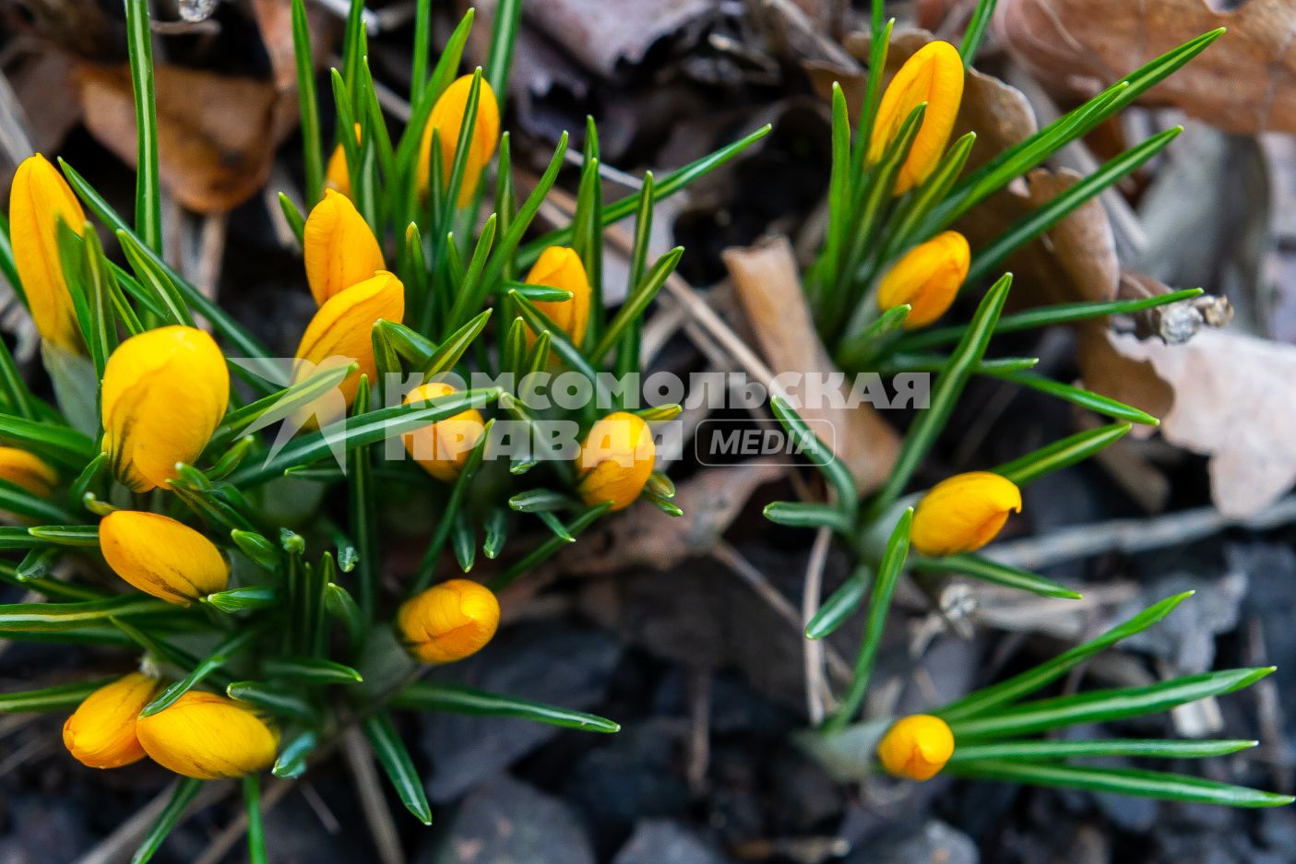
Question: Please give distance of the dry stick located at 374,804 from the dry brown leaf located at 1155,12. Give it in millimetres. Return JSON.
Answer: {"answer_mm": 208}

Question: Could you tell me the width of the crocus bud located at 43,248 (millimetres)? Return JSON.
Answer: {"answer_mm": 11}

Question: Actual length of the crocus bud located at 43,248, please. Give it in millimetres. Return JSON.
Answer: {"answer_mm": 28}

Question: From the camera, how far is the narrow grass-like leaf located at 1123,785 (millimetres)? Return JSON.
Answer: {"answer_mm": 266}

